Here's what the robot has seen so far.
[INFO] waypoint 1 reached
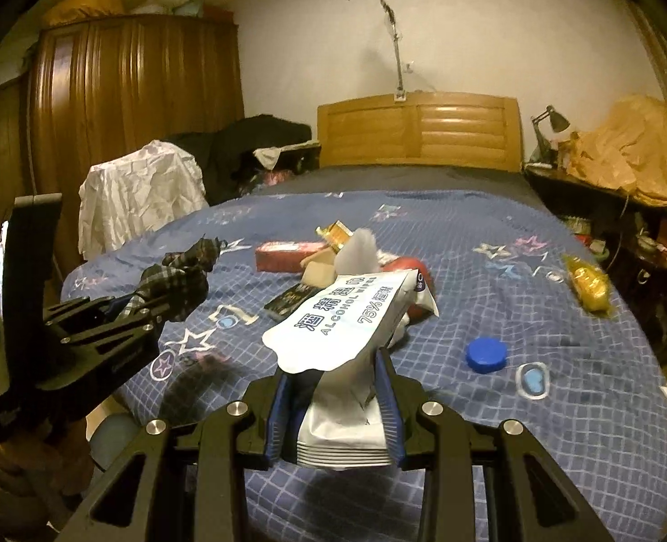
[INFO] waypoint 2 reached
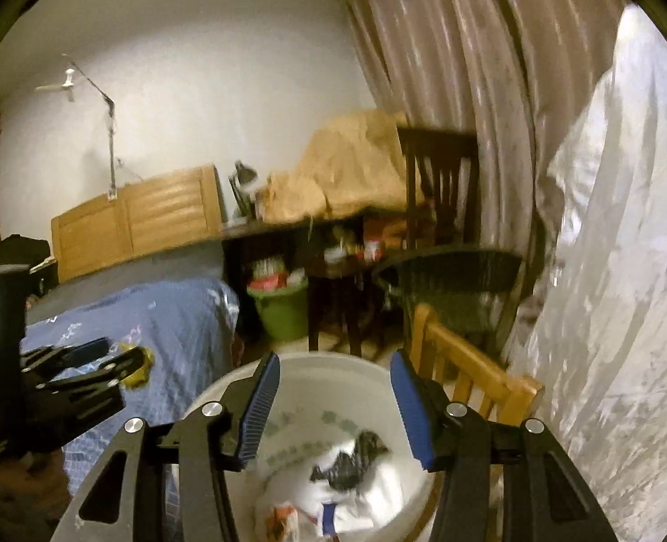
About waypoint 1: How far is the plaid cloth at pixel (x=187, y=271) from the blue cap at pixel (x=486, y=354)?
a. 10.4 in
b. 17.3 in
a. 10.4 in
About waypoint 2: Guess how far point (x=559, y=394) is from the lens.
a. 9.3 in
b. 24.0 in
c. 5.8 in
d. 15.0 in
a. 9.3 in
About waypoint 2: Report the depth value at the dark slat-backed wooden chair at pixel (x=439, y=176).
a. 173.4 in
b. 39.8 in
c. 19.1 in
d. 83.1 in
b. 39.8 in
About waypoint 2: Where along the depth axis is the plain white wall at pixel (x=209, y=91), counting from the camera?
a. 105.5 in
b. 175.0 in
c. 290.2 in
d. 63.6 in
d. 63.6 in
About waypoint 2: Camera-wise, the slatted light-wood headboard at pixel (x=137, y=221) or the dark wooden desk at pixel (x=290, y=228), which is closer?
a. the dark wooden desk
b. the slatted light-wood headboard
a. the dark wooden desk
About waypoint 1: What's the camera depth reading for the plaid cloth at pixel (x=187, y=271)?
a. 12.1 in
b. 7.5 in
b. 7.5 in
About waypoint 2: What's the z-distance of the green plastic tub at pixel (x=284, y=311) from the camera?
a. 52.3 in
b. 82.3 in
a. 52.3 in
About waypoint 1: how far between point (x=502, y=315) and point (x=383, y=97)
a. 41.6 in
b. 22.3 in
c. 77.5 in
c. 77.5 in
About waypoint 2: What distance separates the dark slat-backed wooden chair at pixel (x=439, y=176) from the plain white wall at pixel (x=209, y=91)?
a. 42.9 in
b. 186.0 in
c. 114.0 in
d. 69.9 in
d. 69.9 in
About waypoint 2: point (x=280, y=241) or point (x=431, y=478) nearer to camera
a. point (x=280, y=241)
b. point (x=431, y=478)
b. point (x=431, y=478)
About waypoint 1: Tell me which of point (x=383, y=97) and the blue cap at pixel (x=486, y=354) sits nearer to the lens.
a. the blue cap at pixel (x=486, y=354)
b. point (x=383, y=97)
a. the blue cap at pixel (x=486, y=354)
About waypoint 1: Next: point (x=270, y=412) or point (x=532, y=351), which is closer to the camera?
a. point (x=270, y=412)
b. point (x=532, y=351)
a. point (x=270, y=412)
